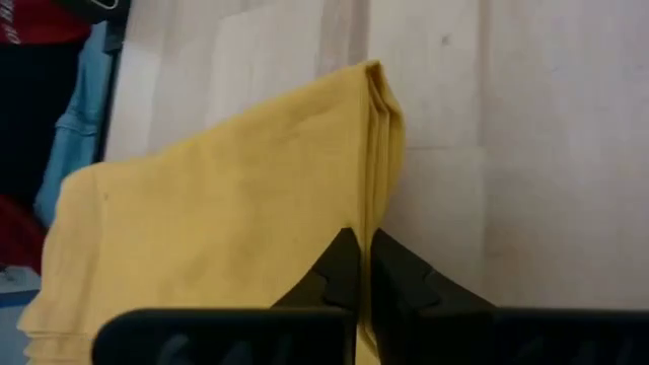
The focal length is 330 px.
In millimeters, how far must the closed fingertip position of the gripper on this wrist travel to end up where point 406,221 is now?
26

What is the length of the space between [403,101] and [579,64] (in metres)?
0.058

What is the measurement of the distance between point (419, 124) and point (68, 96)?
1.943 ft

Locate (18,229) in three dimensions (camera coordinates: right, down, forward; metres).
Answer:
(-0.442, 0.066, 0.470)

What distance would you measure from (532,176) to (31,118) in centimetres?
62.6

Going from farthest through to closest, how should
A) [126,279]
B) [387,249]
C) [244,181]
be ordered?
[126,279] → [244,181] → [387,249]

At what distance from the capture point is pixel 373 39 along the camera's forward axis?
140 millimetres

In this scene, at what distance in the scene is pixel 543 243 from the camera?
105mm

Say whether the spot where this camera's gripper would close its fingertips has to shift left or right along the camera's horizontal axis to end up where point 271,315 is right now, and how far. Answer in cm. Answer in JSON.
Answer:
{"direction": "left", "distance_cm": 1.6}

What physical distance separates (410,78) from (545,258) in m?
0.080

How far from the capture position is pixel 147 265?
173 mm

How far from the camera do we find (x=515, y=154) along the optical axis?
111 mm

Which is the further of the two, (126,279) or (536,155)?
(126,279)

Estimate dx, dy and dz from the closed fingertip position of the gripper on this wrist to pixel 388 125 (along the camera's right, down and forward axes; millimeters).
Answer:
(13, -40, 12)

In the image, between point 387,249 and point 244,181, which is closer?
point 387,249

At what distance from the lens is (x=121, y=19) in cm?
22.2

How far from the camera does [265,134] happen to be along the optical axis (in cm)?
14.6

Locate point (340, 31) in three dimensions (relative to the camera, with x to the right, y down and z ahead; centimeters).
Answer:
(0.7, -6.8, 14.7)

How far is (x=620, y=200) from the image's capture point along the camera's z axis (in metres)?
0.098

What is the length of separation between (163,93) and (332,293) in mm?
182

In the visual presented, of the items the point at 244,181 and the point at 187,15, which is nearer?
the point at 244,181

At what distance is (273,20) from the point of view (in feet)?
0.543

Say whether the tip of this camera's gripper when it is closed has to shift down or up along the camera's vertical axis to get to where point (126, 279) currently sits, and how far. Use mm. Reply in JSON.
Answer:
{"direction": "down", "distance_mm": 33}

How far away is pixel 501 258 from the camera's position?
110 millimetres

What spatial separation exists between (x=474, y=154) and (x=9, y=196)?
0.615m

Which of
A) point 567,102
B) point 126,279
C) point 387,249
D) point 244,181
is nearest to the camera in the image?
point 387,249

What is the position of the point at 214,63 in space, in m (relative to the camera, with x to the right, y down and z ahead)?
(-0.061, -0.066, 0.181)
